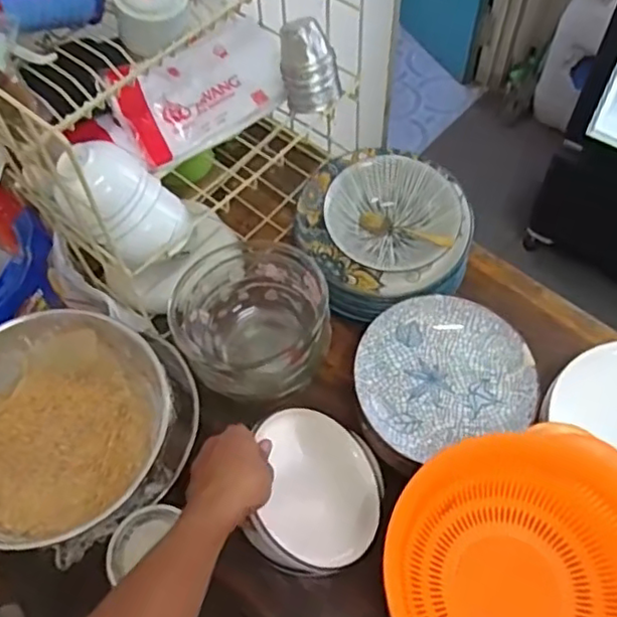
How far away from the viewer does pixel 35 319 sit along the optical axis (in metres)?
0.709

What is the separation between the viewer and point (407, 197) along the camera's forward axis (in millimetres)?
847

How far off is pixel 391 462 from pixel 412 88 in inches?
67.46

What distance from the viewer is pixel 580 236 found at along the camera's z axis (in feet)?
5.320

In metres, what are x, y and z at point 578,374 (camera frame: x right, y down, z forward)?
(0.290, 0.071, 0.709)

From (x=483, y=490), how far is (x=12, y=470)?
0.481 m

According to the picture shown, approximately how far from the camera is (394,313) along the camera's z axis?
77.2 centimetres

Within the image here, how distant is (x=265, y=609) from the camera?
69.3 centimetres

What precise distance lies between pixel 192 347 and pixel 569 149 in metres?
1.119

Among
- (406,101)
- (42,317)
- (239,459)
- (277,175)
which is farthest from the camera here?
(406,101)

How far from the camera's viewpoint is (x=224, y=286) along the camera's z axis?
79.4 cm

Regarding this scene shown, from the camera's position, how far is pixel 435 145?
2099mm

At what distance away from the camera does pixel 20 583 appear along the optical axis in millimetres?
739

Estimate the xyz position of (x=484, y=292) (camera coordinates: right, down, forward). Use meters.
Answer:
(0.232, -0.022, 0.859)

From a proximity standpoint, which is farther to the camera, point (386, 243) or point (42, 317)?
point (386, 243)

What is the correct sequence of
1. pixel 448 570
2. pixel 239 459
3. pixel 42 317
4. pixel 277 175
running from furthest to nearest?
pixel 277 175
pixel 42 317
pixel 448 570
pixel 239 459

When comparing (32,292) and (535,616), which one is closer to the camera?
(535,616)

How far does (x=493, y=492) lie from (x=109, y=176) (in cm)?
50.6

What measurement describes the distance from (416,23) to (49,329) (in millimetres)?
1823

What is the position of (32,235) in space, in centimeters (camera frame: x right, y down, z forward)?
(-31.7, -8.4, 72.0)

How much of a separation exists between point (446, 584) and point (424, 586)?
0.025m

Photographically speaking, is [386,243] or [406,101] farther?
[406,101]

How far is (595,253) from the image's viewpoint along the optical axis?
1616 millimetres
